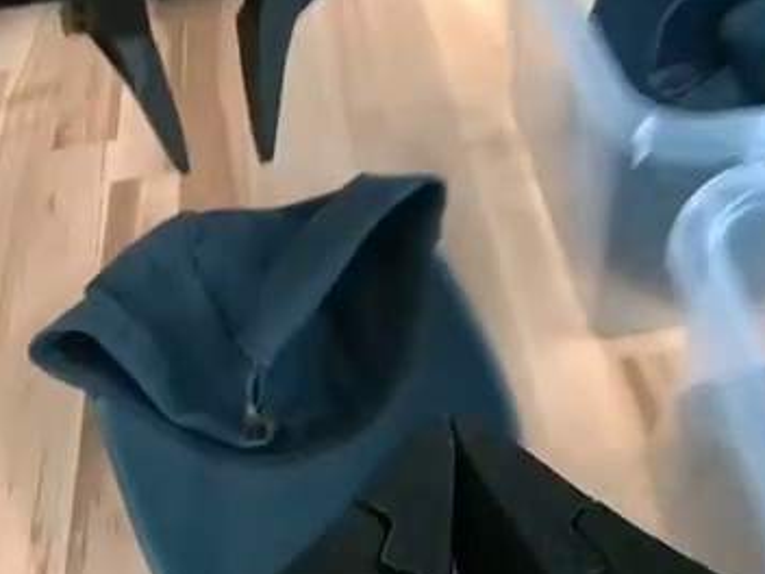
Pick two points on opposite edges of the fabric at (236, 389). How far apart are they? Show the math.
Actual size ≈ 16.9 cm
Edges: (113, 460), (446, 271)
Size in pixels = √((446 − 113)² + (460 − 271)²) = 383 px
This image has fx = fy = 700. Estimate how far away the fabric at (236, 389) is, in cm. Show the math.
Depth = focal length × actual size / size in pixels = 700 × 16.9 / 383 = 30.9 cm
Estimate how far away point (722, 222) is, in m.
0.201
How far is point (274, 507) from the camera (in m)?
0.303
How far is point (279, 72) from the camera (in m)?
0.291
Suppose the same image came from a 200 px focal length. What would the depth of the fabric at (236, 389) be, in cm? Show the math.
Depth = focal length × actual size / size in pixels = 200 × 16.9 / 383 = 8.8 cm
